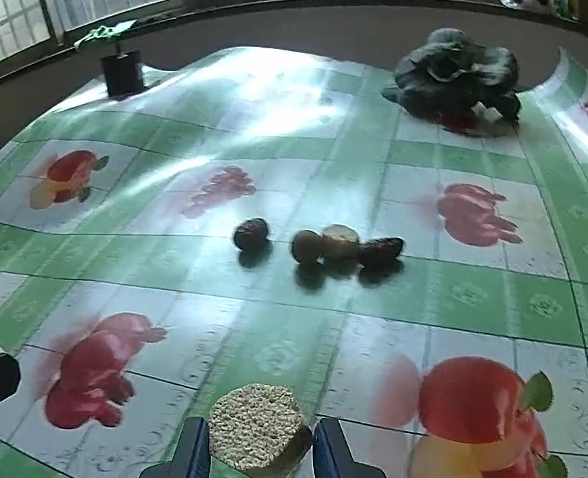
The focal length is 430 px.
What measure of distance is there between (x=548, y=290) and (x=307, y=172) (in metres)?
0.229

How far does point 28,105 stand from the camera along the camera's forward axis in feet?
4.976

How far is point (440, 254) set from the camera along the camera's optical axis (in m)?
0.274

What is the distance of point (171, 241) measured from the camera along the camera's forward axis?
31.9 cm

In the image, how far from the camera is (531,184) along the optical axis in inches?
13.73

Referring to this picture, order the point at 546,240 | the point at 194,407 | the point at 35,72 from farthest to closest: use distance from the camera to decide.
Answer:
the point at 35,72
the point at 546,240
the point at 194,407

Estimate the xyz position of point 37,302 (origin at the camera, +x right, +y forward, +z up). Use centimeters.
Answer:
(-19.5, 28.0, -4.1)

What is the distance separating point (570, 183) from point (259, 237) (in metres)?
0.302

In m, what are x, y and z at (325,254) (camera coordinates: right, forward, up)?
(0.020, 0.270, -0.010)

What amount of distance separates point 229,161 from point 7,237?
244 mm

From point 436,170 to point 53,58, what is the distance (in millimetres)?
1626

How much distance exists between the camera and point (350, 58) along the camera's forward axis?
1252 millimetres

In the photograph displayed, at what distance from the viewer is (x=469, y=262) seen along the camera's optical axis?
0.870 ft

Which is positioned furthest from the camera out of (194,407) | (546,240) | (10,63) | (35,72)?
(10,63)

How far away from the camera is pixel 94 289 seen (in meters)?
0.282

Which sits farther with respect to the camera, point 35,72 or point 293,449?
point 35,72

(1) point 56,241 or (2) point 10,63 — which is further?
(2) point 10,63

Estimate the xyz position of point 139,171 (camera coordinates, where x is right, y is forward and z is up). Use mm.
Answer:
(-160, 428, 76)

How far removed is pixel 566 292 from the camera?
0.770 ft

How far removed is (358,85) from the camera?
57.2cm

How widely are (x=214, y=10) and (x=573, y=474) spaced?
1.448m

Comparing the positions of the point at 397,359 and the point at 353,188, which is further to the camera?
the point at 353,188

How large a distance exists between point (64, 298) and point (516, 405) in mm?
300
